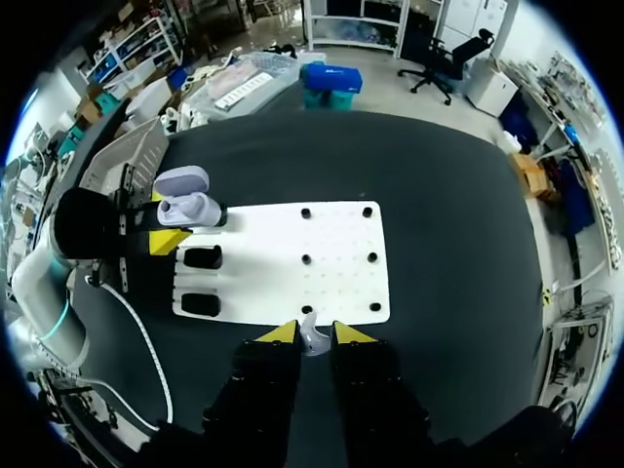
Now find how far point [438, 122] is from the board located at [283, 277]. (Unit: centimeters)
191.9 centimeters
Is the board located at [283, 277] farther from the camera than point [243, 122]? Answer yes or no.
No
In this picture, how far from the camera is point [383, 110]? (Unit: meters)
1.384 meters
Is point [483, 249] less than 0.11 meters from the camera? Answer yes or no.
No
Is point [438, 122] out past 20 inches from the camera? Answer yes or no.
Yes
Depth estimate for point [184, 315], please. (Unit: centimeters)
23.7 centimeters
